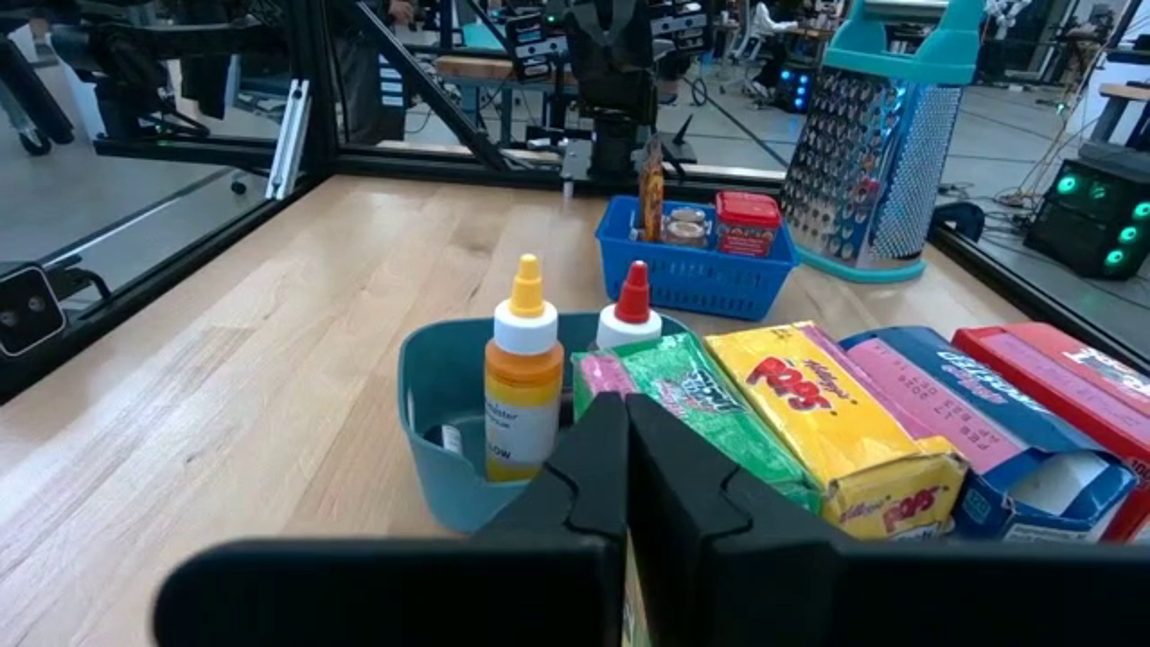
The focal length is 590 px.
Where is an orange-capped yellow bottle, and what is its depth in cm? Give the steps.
Pixel: (525, 349)
Opposite edges: (486, 368), (561, 368)
Size in the image = 561 − 486 = 75 px
Real size ≈ 3.3 cm
Depth = focal length × real size / size in the image = 590 × 3.3 / 75 = 26.0 cm
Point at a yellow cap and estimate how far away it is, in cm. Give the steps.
Pixel: (529, 279)
Opposite edges: (526, 254), (526, 317)
Size in the image = 317 − 254 = 63 px
Real size ≈ 2.6 cm
Depth = focal length × real size / size in the image = 590 × 2.6 / 63 = 24.3 cm
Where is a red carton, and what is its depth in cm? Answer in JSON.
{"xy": [1088, 387], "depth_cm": 17.7}
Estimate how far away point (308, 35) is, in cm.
65.2
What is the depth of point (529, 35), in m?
0.526
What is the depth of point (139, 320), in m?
0.407
